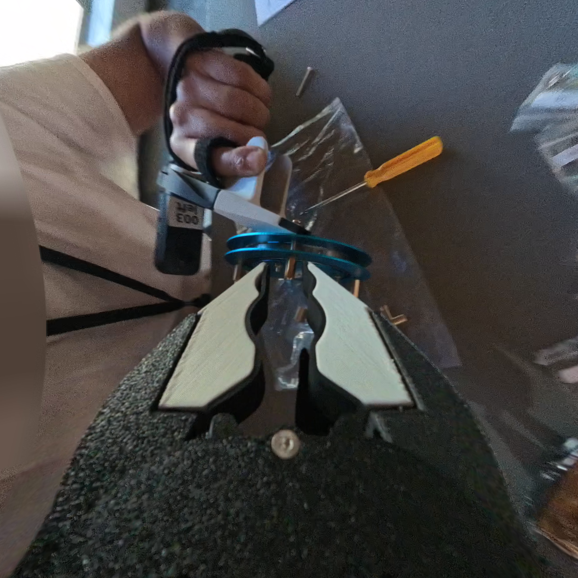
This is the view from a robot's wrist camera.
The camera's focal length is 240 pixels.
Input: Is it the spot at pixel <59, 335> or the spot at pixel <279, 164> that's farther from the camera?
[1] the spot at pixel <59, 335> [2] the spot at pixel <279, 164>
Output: 1
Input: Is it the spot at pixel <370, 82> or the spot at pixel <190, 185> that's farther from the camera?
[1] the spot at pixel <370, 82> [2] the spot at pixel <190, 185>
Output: 1
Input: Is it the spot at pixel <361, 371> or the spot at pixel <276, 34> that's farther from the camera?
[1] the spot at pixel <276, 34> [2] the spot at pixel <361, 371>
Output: 1
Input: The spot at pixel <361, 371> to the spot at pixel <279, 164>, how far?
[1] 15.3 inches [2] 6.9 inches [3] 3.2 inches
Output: 2
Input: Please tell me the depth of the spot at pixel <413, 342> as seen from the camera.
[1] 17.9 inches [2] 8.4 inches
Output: 2
